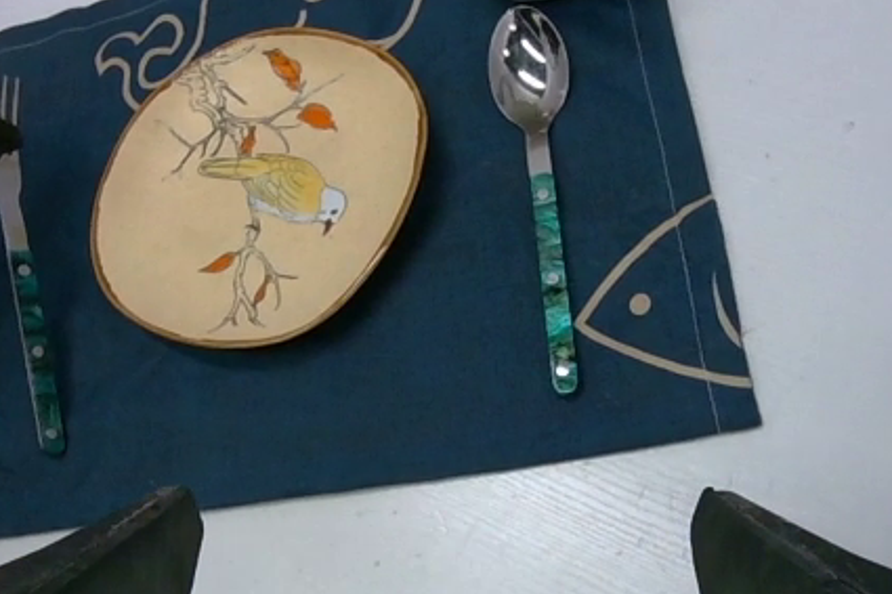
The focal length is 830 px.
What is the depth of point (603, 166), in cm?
41.2
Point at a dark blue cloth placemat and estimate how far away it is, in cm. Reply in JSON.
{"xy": [406, 393], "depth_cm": 40.4}
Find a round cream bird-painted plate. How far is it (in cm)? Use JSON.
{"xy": [261, 183], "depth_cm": 46.1}
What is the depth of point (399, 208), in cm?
41.3
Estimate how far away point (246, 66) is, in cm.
48.4
